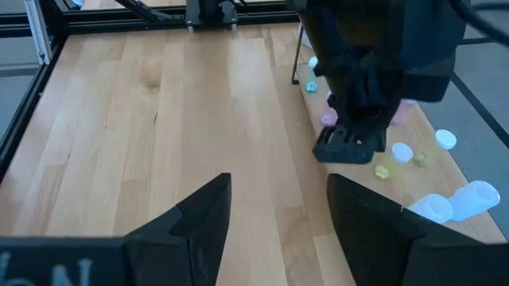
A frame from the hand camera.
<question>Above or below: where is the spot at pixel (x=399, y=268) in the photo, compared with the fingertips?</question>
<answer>below</answer>
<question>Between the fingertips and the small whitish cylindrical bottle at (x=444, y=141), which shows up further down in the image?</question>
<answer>the fingertips</answer>
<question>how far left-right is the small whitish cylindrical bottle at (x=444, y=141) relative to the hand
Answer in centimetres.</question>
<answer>24.0 centimetres to the right</answer>
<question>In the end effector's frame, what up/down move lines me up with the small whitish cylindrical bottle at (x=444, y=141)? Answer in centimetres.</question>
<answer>6.6 centimetres down</answer>
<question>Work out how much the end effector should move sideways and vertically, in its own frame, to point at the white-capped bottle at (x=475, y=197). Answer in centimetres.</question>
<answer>24.8 centimetres to the right / 11.2 centimetres down</answer>
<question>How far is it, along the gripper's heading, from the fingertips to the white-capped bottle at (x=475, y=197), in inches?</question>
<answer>6.2 inches</answer>
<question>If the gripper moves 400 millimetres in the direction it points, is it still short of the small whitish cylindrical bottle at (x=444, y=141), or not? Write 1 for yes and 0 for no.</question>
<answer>0</answer>
